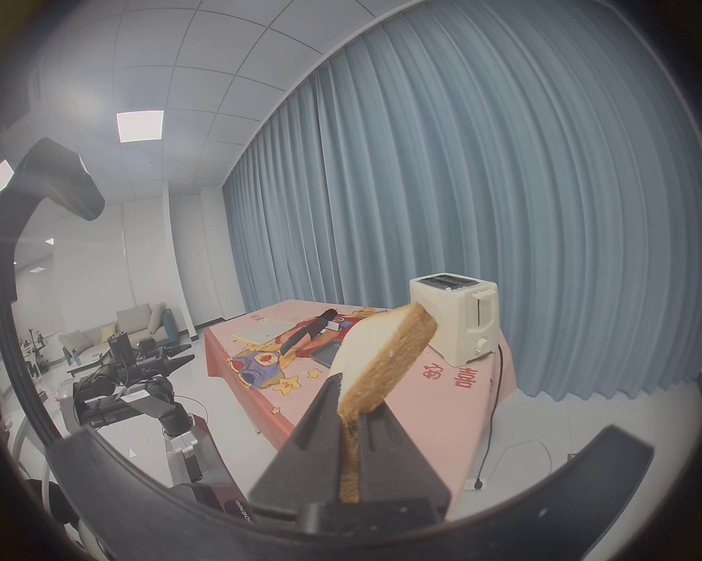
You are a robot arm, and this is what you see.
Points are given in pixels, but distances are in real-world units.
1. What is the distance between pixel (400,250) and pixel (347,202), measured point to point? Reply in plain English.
~58 centimetres
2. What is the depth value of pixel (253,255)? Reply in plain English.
Its depth is about 280 centimetres.
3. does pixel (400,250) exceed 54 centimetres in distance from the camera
yes
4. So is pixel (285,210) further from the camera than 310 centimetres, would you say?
no
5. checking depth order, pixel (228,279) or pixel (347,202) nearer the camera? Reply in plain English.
pixel (347,202)
